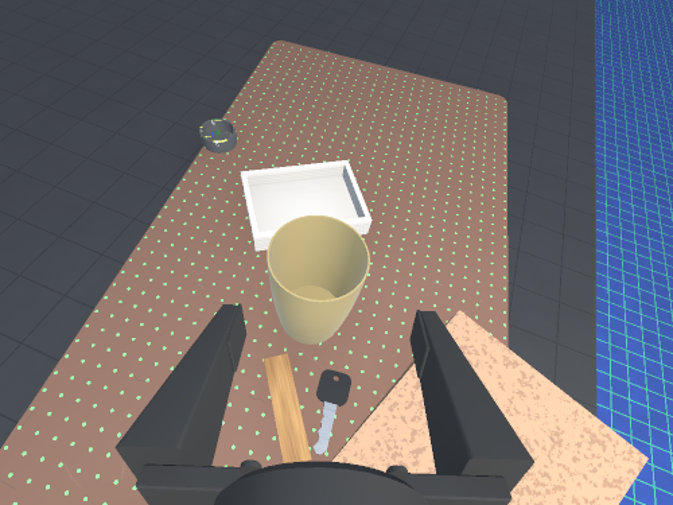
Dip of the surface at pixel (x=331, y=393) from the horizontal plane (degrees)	1
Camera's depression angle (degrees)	55
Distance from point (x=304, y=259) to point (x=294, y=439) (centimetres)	10.9
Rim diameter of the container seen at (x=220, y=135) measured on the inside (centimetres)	2.8
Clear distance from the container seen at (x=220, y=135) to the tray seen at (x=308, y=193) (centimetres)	4.5
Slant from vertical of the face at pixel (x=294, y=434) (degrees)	90
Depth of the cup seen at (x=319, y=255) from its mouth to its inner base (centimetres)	7.2
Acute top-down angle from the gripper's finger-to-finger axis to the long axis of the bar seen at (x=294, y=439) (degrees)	73
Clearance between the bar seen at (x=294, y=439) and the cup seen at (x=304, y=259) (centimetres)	1.1
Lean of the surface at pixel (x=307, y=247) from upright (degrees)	3
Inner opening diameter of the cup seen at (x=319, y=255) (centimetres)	5.2
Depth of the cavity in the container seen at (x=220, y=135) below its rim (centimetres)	1.0
